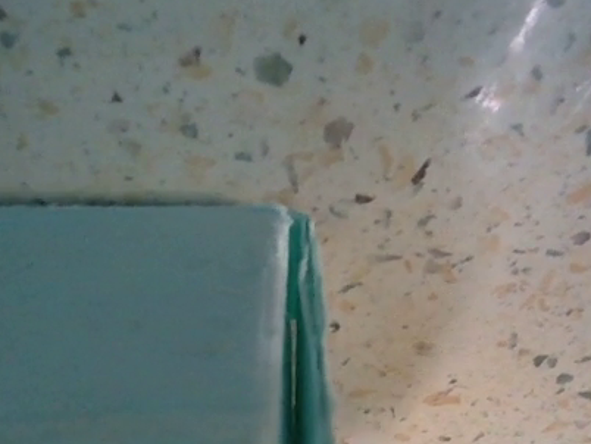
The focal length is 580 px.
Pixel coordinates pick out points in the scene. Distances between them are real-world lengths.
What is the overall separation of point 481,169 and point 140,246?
0.043m

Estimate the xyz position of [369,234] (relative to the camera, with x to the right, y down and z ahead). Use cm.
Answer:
(1.0, 0.2, 7.5)

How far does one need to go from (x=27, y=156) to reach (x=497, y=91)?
0.178 ft

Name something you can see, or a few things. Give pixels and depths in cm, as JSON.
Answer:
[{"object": "doubled teal wall", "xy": [303, 405], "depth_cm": 7.2}]

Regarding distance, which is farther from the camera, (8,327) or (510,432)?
(510,432)

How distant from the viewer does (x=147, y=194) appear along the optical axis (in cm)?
7.2

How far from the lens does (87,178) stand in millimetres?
70

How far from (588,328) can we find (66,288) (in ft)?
0.243

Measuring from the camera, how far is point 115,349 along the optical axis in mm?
66

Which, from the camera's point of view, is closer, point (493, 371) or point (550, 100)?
point (550, 100)

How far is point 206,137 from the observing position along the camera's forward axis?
0.067m

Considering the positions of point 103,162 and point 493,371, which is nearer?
point 103,162

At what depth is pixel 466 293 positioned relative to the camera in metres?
0.081

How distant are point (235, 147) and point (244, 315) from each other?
0.020 metres

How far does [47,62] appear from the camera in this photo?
63 millimetres

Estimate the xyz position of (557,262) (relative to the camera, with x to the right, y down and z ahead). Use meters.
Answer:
(0.036, 0.006, 0.078)

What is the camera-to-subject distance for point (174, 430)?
2.49 inches

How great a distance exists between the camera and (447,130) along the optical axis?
0.067m
